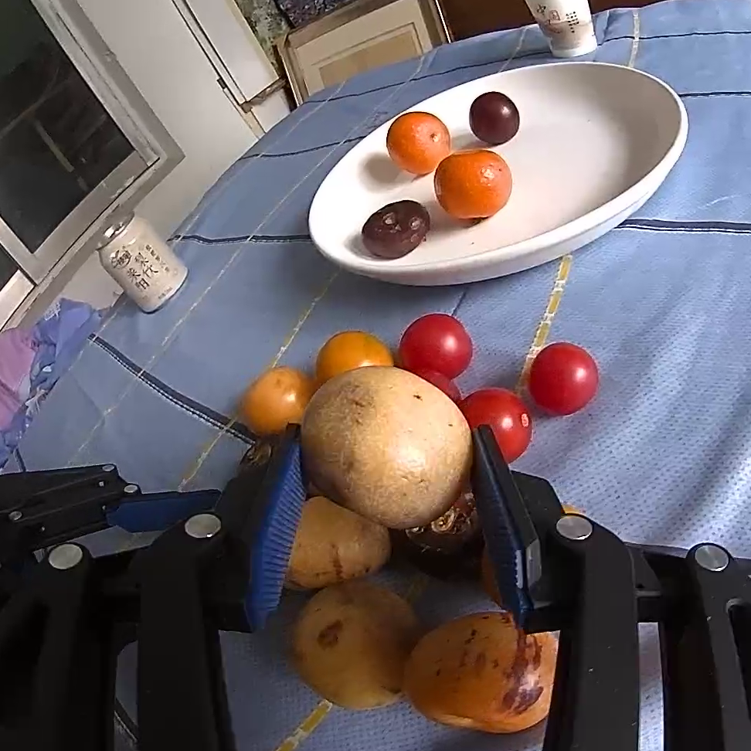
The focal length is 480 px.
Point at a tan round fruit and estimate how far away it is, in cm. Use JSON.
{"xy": [388, 447], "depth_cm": 10.4}
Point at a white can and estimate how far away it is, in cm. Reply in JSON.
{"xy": [141, 266], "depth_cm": 40.7}
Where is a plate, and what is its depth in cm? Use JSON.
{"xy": [620, 161], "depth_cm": 25.7}
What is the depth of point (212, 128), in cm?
143.1
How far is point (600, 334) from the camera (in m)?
0.193
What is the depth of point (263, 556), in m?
0.075
